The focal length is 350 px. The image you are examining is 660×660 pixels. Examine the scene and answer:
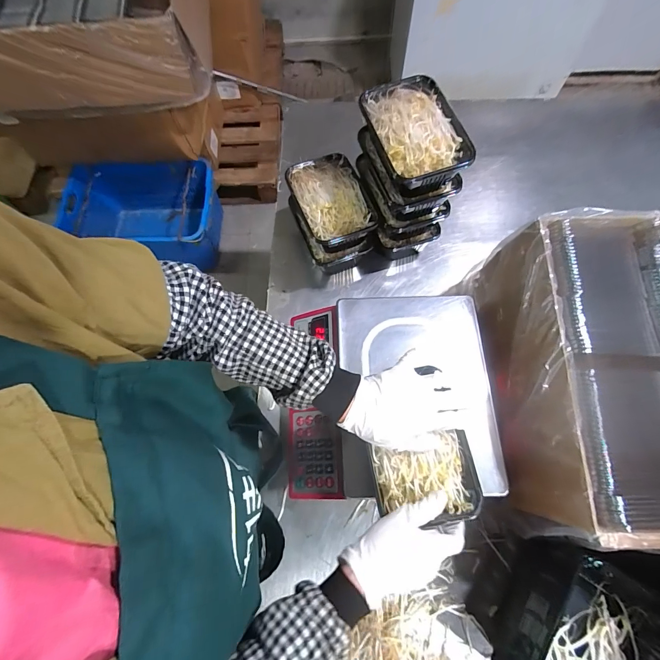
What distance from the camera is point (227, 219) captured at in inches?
66.66

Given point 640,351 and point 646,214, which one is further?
point 646,214

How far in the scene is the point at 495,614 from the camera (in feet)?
1.655

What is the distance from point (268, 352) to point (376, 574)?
0.243 meters

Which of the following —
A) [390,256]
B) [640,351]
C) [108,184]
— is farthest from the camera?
[108,184]

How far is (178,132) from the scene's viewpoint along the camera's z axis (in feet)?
3.958

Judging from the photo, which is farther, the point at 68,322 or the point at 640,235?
the point at 640,235

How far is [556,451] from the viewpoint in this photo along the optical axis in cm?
41.0

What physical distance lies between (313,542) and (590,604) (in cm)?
35.7

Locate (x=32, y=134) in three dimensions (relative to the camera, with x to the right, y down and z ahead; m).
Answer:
(-0.984, -0.647, 1.162)

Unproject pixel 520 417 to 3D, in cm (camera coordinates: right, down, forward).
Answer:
(25.6, 11.7, 47.2)

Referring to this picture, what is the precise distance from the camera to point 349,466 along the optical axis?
0.497 metres

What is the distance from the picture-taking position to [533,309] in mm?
464

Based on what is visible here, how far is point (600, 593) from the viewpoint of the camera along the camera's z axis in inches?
16.59

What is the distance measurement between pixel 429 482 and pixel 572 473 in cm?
15.5

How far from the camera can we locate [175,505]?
0.231 m

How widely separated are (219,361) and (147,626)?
0.223 m

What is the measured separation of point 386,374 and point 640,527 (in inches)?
12.20

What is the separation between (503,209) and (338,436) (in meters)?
0.596

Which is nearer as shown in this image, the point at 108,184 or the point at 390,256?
the point at 390,256

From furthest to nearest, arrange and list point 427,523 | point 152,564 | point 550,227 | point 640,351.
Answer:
point 550,227, point 640,351, point 427,523, point 152,564

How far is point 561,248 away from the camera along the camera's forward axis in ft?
1.621

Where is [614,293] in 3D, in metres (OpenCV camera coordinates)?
(0.384, -0.050, 0.474)
